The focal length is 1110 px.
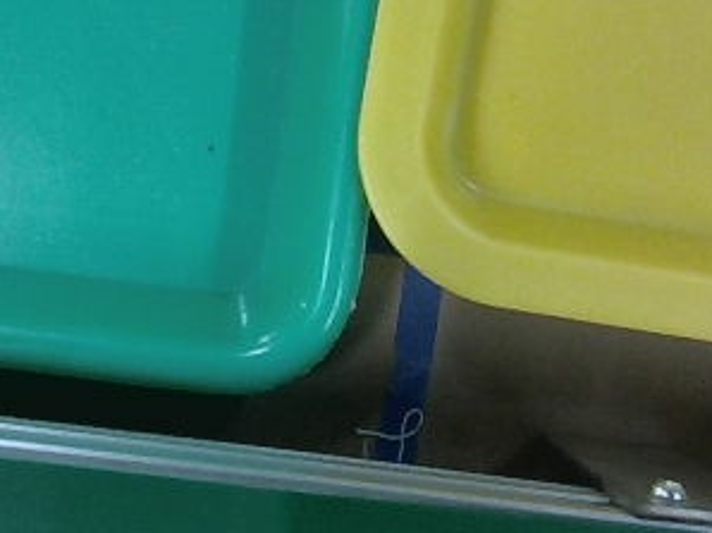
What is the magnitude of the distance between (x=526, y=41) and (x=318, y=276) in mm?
77

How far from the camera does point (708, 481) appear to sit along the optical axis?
245mm

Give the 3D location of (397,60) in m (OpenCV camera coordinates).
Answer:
(0.009, -0.044, 0.243)

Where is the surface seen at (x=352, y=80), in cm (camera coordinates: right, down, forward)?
(-0.1, -4.1, 24.6)

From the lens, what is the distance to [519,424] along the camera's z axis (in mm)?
281

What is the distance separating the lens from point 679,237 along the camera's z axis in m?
0.273

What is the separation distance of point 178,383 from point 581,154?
0.112 m

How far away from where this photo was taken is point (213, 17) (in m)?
0.267

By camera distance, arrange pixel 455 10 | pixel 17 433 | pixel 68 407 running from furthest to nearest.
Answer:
1. pixel 68 407
2. pixel 455 10
3. pixel 17 433

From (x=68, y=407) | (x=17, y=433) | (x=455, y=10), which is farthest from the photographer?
(x=68, y=407)

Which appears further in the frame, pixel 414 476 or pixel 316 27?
pixel 316 27

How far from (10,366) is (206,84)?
0.082m

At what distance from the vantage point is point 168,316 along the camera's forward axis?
0.259 m

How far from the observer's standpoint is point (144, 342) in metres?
0.248

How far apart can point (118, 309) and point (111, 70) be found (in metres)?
0.058

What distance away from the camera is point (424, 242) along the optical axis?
24.6cm

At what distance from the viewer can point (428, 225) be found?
24.6 cm

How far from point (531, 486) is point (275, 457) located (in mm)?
52

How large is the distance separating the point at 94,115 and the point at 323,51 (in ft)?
0.192

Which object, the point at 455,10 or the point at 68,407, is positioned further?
the point at 68,407

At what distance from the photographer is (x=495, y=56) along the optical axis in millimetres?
272

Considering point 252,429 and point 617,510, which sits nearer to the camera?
point 617,510

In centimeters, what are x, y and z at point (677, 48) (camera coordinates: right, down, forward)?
(7.6, -5.2, 27.5)
